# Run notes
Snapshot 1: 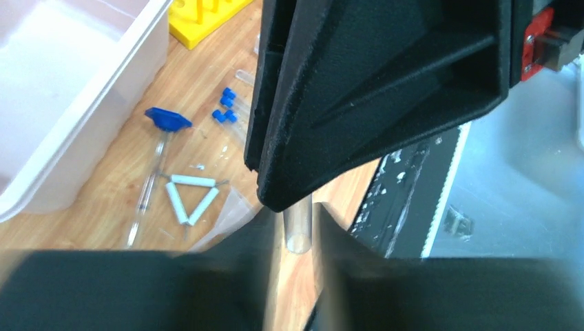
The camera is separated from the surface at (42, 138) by 0.347 m.
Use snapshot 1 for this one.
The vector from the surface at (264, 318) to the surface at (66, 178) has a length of 0.295 m.
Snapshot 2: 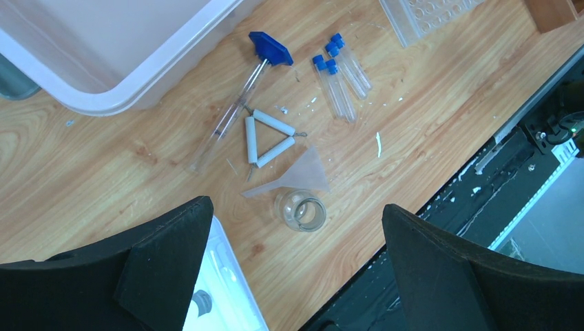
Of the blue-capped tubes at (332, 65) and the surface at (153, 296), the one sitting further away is the blue-capped tubes at (332, 65).
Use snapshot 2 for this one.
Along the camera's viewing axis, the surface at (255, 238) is 0.362 m out.
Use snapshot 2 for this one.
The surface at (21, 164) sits 0.301 m from the camera.
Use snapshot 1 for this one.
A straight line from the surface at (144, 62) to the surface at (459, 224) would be 0.515 m long.
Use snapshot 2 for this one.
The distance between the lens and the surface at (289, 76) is 0.370 m.
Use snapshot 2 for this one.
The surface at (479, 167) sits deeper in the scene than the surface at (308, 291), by 0.064 m.
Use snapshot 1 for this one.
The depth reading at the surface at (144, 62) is 0.329 m.
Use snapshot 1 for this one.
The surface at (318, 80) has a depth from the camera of 0.072 m.
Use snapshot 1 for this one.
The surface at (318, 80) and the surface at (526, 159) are 0.675 m apart.
